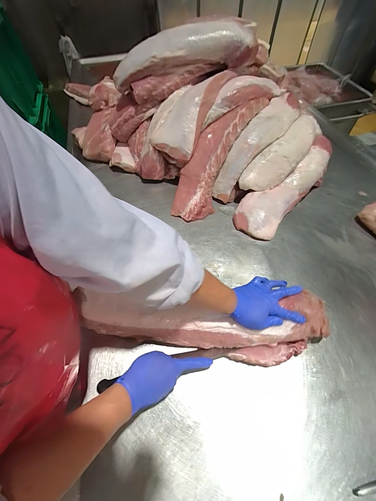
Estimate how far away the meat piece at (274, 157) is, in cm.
72.5
